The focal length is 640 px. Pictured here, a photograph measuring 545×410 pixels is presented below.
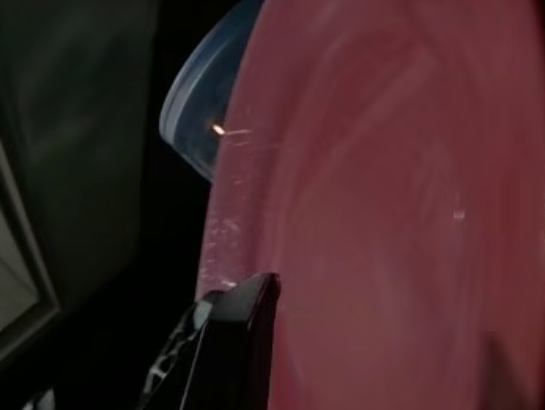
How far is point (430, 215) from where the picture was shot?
0.14 meters

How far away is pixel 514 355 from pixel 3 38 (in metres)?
0.70

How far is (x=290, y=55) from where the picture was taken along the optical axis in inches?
8.40

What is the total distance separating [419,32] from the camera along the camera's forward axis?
143 mm

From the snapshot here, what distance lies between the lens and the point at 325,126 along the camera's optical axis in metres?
0.20

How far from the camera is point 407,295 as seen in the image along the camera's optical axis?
0.14m

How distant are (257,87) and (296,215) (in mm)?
55

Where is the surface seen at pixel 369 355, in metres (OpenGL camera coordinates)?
(0.024, -0.037, -0.156)

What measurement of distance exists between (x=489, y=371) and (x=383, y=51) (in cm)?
10.3

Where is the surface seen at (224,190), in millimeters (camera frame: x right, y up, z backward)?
(-19, 7, -263)

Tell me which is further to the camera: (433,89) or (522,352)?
(433,89)

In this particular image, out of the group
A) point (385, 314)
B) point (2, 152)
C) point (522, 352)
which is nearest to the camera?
point (522, 352)

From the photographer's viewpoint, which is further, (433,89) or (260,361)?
(433,89)

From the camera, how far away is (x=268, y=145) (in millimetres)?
236

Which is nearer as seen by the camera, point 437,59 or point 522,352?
point 522,352

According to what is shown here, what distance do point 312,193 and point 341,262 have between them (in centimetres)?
3.3

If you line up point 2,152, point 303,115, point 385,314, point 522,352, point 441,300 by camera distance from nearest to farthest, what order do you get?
point 522,352 → point 441,300 → point 385,314 → point 303,115 → point 2,152

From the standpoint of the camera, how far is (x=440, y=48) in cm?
13.4

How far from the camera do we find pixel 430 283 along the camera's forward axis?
134 millimetres

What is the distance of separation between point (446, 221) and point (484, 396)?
0.06 metres

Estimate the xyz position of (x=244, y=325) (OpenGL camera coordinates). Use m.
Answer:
(-0.004, -0.016, -0.088)

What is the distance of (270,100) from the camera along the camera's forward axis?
0.23 metres

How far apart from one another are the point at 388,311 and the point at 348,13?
83mm
